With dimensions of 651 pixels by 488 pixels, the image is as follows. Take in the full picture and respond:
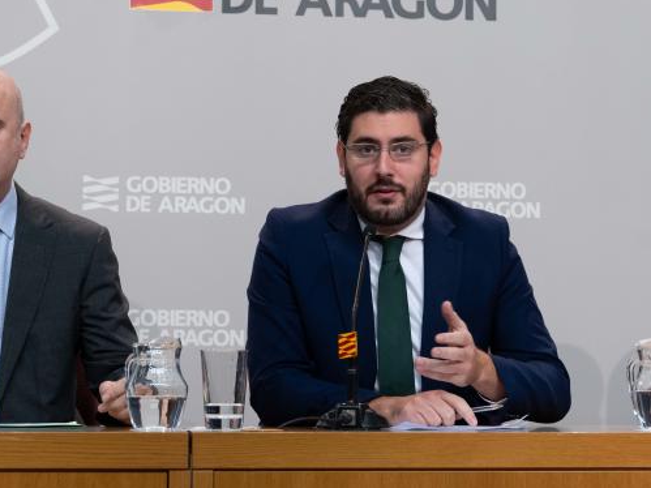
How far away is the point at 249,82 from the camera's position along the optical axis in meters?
4.09

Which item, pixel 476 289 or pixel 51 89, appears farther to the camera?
pixel 51 89

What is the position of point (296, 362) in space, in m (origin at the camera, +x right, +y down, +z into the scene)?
(-0.07, 0.28, 3.06)

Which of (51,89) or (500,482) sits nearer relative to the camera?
(500,482)

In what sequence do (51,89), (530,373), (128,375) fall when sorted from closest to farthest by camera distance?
(128,375) < (530,373) < (51,89)

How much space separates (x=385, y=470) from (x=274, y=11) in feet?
7.78

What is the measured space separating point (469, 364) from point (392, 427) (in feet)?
1.24

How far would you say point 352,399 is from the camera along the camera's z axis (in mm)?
2381

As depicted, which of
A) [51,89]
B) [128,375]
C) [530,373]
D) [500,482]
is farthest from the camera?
[51,89]

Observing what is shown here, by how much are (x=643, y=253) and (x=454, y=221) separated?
1.11 m

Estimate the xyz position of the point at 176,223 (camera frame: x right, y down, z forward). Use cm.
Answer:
(-46, -6, 405)

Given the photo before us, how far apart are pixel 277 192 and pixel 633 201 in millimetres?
1146

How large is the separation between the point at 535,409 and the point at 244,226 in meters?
1.42

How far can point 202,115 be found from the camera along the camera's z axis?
13.4 ft

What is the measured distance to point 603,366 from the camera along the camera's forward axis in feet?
13.5

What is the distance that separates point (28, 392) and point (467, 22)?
1.85 meters

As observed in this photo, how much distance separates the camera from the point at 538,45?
4.17 m

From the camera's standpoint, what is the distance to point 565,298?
4134 mm

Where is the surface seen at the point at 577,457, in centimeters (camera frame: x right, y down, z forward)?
(40, 34, 204)

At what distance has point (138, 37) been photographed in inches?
160

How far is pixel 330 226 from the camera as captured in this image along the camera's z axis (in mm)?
3208

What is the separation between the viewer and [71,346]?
3272mm

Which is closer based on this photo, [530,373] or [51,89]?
[530,373]
